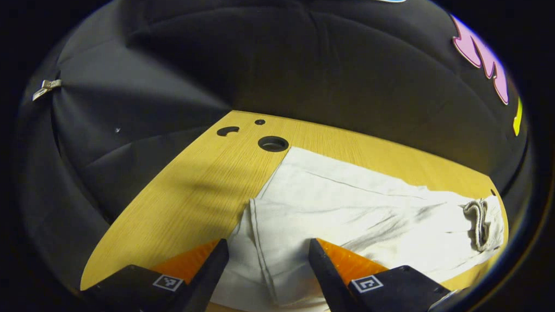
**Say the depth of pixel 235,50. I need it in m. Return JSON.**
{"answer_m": 0.255}

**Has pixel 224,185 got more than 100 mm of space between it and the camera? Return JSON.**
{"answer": true}

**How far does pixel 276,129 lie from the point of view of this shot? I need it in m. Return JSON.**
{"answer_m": 0.341}

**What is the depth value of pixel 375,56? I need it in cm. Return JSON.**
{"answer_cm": 21.4}

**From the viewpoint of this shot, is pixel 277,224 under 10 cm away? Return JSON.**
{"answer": false}

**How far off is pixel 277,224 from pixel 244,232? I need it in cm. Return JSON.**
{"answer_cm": 3.4}

